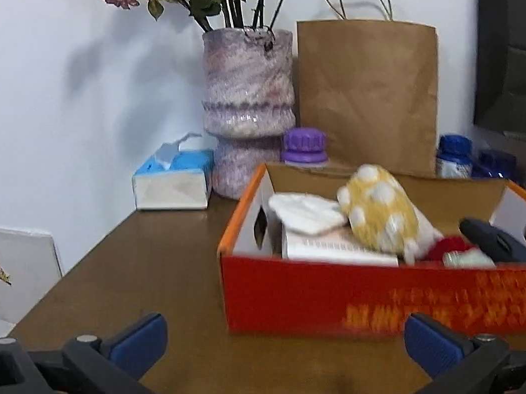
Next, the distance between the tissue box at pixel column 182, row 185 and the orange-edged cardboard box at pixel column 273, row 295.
Approximately 28.2 centimetres
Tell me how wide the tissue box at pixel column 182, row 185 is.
Approximately 6.6 centimetres
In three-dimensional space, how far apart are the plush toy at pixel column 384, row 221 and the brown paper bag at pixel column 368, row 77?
Approximately 27.8 centimetres
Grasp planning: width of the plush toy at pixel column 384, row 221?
Approximately 5.4 centimetres
